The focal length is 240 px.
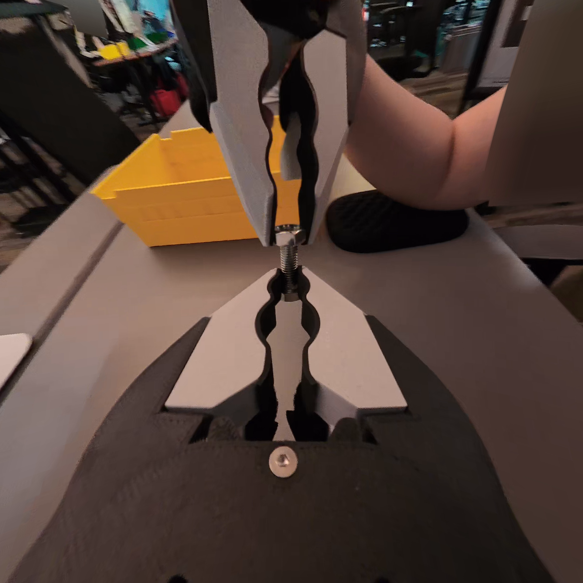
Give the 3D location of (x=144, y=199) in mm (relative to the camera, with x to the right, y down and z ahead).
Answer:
(-193, -120, 321)

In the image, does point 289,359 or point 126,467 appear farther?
point 289,359

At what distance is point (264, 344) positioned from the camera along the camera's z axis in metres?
0.083

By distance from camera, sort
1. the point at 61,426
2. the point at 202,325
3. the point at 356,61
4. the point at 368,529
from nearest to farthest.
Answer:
the point at 368,529 → the point at 202,325 → the point at 356,61 → the point at 61,426

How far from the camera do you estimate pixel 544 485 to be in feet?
0.531

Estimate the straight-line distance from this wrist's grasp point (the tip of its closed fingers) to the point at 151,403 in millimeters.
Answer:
105

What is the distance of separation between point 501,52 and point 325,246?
0.627 metres

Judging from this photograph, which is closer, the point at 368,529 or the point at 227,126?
the point at 368,529

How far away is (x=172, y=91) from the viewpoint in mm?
3561

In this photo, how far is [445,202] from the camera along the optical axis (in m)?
0.309

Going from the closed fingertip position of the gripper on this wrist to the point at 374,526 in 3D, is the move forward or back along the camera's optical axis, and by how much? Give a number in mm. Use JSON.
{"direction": "back", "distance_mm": 111}

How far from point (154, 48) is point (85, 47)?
81.9cm

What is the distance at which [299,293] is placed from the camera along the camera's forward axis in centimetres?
13.2

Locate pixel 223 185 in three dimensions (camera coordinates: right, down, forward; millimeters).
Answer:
(-84, -130, 300)

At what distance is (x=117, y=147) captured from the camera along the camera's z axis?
0.898 meters

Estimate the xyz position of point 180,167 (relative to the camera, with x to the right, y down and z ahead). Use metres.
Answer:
(-0.219, -0.244, 0.481)

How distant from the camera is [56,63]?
2.581ft

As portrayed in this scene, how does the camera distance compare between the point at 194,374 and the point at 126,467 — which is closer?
the point at 126,467

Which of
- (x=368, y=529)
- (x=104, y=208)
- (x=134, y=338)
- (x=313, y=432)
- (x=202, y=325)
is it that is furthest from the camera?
(x=104, y=208)

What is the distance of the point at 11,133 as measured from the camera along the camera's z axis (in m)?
1.675

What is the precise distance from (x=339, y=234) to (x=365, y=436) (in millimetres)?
297

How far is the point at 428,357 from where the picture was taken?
8.92 inches

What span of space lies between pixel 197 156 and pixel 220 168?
0.044 m

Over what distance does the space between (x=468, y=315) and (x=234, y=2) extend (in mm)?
290

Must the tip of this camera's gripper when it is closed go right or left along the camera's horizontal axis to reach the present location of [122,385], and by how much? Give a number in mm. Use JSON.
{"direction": "left", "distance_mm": 173}

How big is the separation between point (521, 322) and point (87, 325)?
48.5cm

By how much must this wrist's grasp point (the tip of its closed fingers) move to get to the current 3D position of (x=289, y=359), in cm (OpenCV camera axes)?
(-0.1, 8.2, 9.1)
